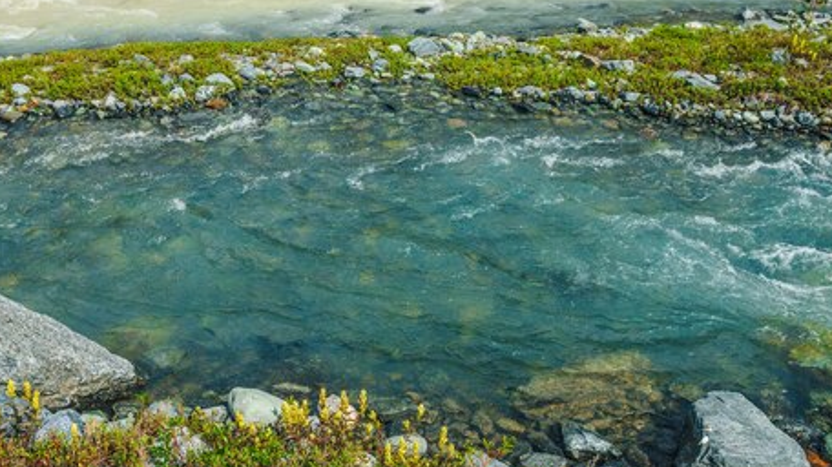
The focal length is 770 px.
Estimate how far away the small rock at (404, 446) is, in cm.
685.5
